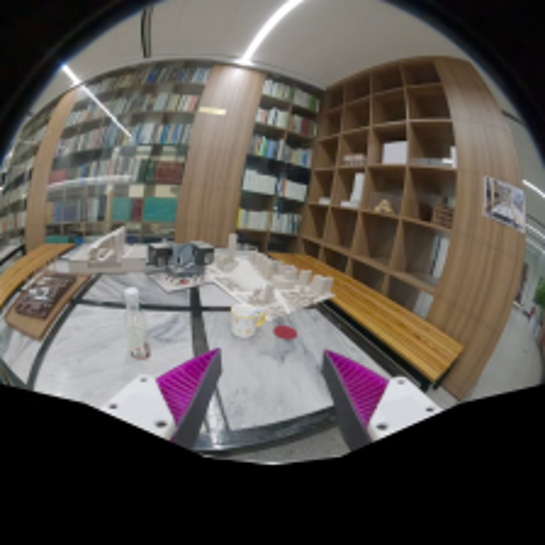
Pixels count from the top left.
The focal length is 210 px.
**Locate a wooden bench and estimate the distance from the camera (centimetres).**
(x=371, y=315), 123.3 centimeters

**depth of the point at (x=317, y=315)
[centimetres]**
97.4

